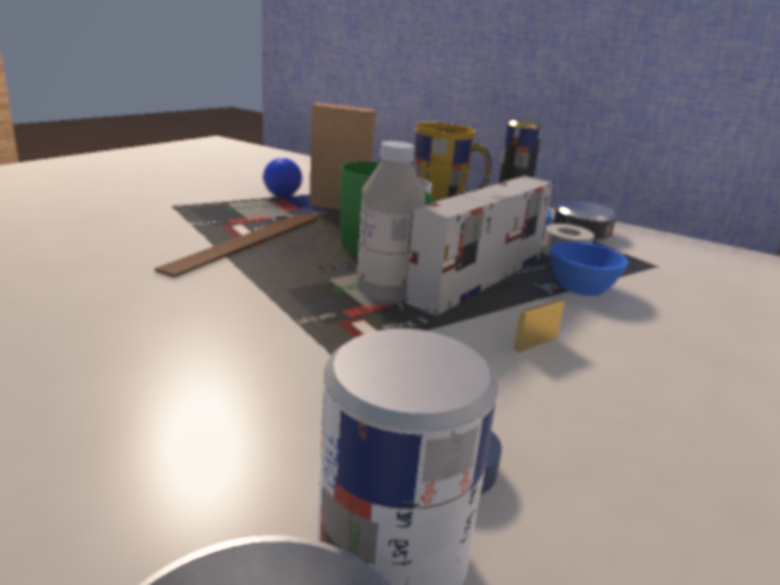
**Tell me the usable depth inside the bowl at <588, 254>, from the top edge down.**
36 mm

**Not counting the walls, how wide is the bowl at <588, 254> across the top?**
75 mm

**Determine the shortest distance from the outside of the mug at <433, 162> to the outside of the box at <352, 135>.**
73 mm

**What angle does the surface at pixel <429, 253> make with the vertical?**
0 degrees

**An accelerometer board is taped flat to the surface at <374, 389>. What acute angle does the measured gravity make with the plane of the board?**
90 degrees

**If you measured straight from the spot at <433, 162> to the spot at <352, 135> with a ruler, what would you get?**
125 mm

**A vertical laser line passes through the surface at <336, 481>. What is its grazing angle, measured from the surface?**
0 degrees

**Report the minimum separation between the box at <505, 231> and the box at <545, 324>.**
81 mm

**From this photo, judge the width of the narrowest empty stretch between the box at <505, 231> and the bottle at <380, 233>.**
7 mm

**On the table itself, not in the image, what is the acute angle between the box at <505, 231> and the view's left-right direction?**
52 degrees

